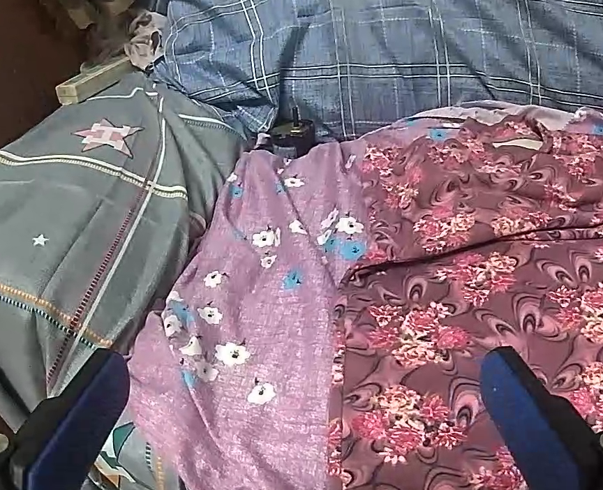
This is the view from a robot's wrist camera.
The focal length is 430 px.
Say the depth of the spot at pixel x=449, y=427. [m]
Around 0.25 m.

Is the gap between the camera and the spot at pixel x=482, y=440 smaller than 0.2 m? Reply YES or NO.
NO.

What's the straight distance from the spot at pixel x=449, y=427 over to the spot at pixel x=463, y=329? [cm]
Straight line: 8 cm.

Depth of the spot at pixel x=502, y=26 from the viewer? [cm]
Somewhere near 51 cm.

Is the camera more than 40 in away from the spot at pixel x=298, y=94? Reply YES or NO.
NO.

